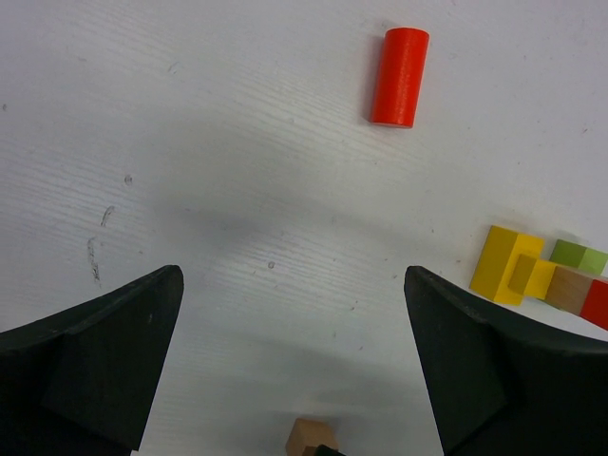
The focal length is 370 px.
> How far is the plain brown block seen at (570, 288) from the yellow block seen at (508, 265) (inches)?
1.4
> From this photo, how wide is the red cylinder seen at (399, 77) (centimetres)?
2.4
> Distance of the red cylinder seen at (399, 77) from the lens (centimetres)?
20.1
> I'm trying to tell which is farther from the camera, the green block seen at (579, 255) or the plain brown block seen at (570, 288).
green block
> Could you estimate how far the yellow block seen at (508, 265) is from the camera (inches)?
9.7
